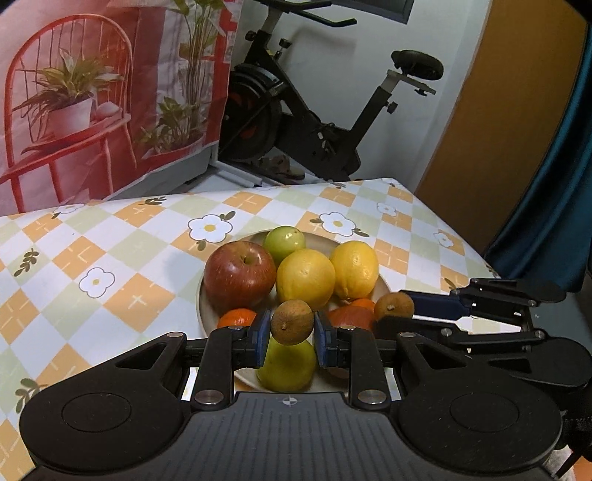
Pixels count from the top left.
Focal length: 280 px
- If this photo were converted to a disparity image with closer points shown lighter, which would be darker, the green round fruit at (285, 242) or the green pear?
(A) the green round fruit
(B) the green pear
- (A) the green round fruit
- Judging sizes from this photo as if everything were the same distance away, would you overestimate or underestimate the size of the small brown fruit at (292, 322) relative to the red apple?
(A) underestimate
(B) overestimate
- (B) overestimate
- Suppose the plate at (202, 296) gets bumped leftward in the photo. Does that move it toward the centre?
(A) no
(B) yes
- (A) no
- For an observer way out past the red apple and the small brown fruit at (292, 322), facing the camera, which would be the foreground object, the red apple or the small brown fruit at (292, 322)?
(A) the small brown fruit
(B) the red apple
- (B) the red apple
